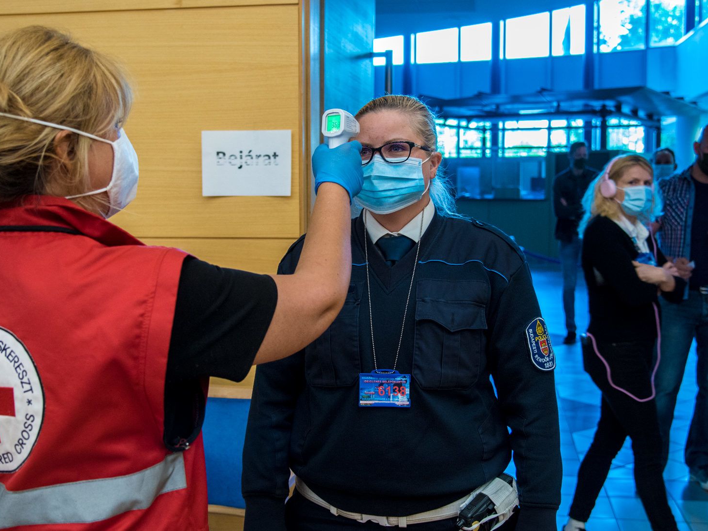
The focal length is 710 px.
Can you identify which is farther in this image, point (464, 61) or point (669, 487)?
point (464, 61)

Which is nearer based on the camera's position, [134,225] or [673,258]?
[134,225]

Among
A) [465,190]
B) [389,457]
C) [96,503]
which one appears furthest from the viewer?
[465,190]

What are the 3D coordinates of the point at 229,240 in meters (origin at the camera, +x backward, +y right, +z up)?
(-2.27, -0.40, 0.08)

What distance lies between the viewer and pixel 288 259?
159 cm

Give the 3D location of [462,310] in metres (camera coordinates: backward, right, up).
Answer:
(-1.49, 0.22, -0.09)

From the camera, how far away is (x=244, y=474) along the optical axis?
153 cm

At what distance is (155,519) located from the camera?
960 millimetres

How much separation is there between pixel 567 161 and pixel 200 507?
13.1 m

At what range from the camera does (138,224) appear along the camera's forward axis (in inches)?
90.8

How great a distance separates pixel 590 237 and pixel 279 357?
2.15 metres

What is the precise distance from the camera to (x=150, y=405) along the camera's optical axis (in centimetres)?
92

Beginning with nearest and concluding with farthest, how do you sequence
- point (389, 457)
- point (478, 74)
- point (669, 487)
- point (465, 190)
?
point (389, 457), point (669, 487), point (465, 190), point (478, 74)

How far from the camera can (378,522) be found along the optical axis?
1.43 metres

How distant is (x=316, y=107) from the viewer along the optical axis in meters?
2.30

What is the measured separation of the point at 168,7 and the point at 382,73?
5.45 m

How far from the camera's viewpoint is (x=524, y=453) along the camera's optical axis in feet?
4.88

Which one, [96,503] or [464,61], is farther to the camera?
[464,61]

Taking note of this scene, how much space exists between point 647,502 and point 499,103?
40.1ft

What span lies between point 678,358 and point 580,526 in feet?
3.14

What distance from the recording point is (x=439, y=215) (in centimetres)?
167

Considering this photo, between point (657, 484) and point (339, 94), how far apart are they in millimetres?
1851

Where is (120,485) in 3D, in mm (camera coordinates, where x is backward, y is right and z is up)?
(-920, -307, -289)
